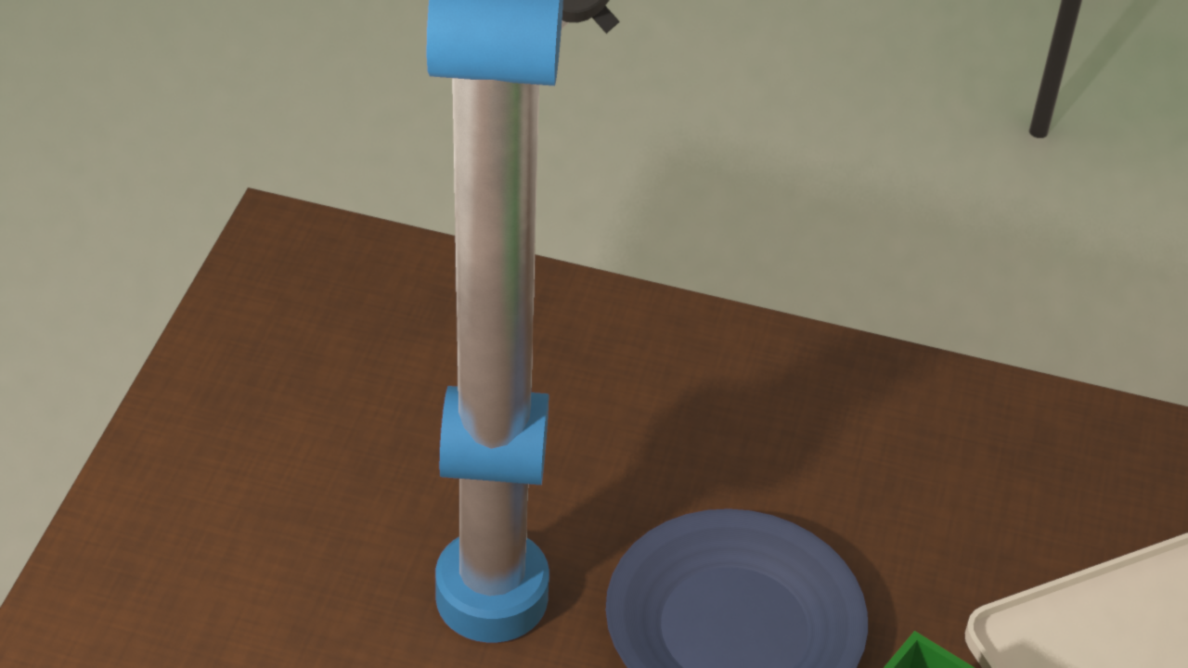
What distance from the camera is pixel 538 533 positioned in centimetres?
156.3

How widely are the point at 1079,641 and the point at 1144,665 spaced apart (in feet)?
0.150

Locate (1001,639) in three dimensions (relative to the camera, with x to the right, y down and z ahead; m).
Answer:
(0.280, 0.210, 1.513)

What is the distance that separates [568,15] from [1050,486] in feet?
1.661

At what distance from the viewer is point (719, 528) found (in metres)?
1.553

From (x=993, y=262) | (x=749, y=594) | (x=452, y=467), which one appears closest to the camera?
(x=452, y=467)

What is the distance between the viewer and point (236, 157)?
3.079 m

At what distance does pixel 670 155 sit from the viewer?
3.122 metres

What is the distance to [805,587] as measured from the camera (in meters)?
1.530

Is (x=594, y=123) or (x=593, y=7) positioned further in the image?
(x=594, y=123)

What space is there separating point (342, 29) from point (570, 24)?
34.2cm

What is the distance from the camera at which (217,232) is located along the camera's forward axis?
297.4 cm

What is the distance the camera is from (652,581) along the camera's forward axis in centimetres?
152.5

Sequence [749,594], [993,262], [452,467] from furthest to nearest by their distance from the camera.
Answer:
[993,262]
[749,594]
[452,467]

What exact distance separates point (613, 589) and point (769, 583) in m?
0.113

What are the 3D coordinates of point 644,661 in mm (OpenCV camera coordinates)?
(34, 219, 1473)

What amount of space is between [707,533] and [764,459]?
0.096 m

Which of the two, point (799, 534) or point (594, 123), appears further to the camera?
point (594, 123)

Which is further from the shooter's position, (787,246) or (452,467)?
(787,246)

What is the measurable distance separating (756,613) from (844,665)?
0.077 metres

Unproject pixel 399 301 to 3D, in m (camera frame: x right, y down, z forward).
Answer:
(-0.151, -0.025, 1.714)

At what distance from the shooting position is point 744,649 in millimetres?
1497

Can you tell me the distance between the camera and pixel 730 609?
4.986 ft
